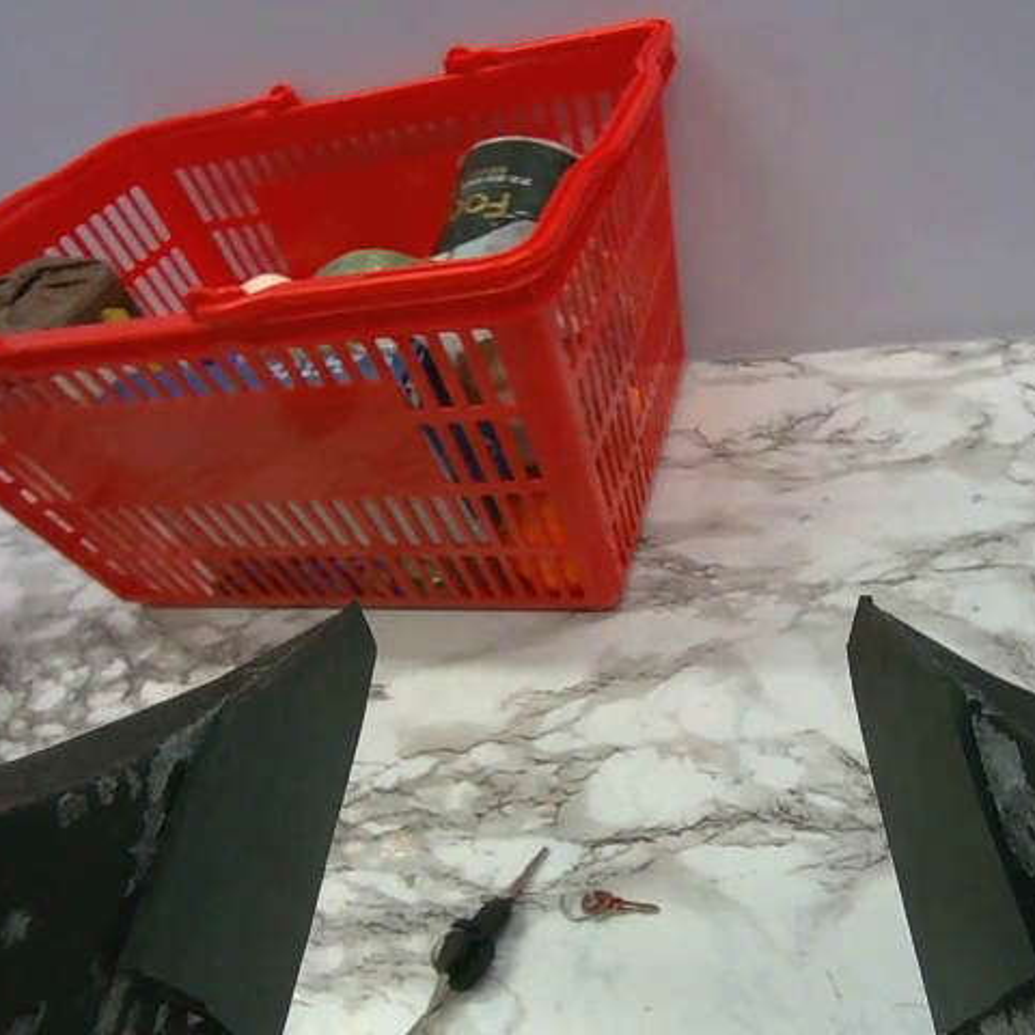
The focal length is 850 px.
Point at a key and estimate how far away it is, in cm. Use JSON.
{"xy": [475, 943], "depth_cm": 36.2}
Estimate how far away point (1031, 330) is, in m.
0.61
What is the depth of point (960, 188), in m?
0.55
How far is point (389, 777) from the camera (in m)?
0.45
